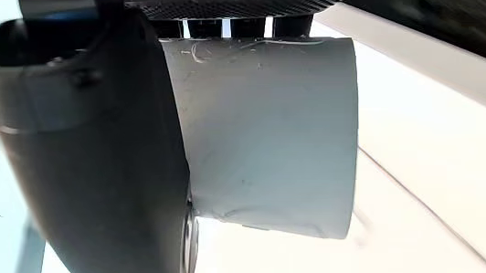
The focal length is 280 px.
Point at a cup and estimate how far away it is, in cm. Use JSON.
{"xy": [272, 139], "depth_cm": 8.2}
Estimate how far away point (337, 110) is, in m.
0.082
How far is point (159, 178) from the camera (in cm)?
6.3
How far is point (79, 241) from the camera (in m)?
0.061
